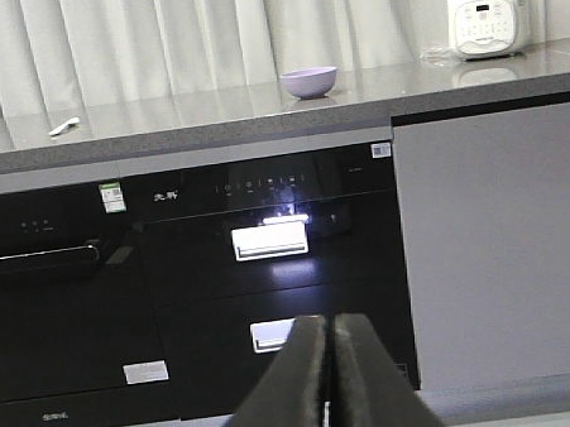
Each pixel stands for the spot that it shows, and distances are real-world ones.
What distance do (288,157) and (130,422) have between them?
0.777m

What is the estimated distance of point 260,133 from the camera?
4.286ft

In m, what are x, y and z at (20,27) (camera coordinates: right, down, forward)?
(-0.769, -0.547, 1.918)

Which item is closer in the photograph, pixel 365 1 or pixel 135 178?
pixel 135 178

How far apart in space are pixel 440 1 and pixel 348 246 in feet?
2.812

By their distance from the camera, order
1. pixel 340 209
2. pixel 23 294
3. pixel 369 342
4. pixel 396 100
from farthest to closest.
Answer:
pixel 23 294 > pixel 340 209 > pixel 396 100 > pixel 369 342

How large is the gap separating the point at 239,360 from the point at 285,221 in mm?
371

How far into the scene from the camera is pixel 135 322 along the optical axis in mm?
1502

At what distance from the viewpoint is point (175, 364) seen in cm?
152.5

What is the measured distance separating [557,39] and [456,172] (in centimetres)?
73.1

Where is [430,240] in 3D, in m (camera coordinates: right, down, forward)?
(0.320, 0.060, 1.373)

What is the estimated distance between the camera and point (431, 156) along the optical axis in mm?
1307

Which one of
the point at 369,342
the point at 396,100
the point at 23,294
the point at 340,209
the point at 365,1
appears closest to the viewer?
the point at 369,342

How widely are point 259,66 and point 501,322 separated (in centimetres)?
100.5

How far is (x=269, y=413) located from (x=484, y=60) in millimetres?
1668

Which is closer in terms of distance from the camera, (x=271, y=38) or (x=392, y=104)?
(x=392, y=104)

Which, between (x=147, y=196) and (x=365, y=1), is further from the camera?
(x=365, y=1)

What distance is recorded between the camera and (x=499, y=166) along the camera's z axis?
4.272ft

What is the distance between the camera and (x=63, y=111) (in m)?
1.911

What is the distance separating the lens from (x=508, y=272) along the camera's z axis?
138.6 centimetres

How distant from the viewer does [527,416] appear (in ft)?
4.944

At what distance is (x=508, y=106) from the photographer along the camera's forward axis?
4.125ft

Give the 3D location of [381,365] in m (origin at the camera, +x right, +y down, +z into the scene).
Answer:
(0.015, 0.023, 0.096)
